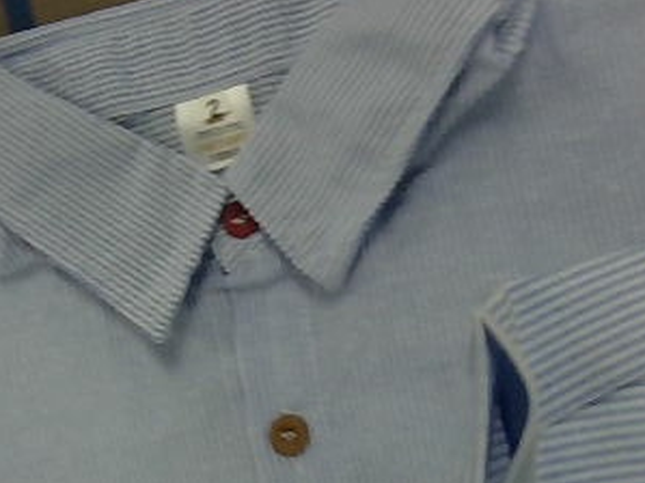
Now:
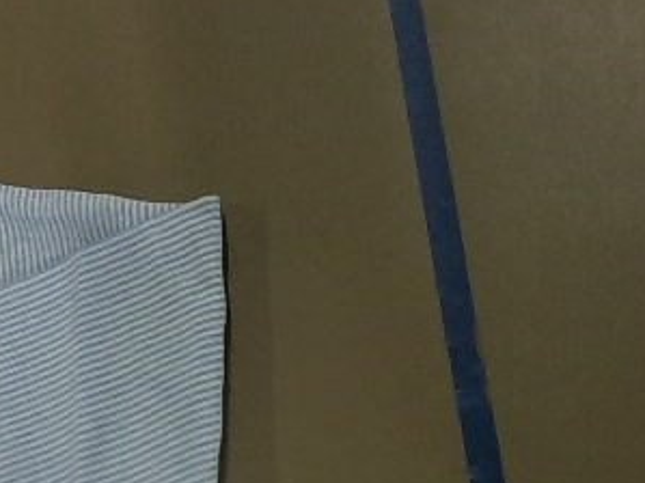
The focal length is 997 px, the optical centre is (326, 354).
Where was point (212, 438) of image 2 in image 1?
out of view
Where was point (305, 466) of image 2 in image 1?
out of view
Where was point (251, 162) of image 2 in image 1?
out of view
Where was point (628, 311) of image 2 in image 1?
out of view
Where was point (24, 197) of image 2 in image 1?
out of view
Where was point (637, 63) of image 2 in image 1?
out of view
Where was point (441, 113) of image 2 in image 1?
out of view
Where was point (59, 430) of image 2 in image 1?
out of view
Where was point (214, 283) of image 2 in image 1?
out of view
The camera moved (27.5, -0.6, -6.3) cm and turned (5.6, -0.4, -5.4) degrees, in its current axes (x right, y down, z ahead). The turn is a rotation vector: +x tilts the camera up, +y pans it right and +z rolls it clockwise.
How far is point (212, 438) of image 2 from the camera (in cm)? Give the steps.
Same point in image 1: out of view, so can't triangulate
Depth by eye ~ 30.9 cm
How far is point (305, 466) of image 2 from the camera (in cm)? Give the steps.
Same point in image 1: out of view, so can't triangulate
Depth by eye ~ 30.7 cm
